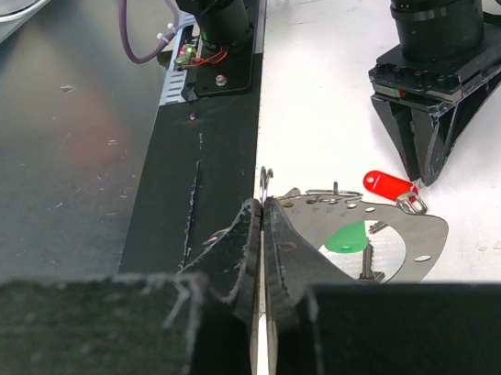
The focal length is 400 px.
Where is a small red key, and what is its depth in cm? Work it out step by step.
Location: (384, 184)
Endpoints: (363, 177), (405, 192)
Span in the image = sqrt((405 - 363)^2 + (192 - 177)^2) = 45 px
Physical span ≈ 3.8 cm
Depth = focal length * physical span / span in the image = 400 * 3.8 / 45 = 33.8 cm
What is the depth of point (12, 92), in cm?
56.7
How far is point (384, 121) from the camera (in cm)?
32.3
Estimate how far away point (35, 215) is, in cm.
43.0
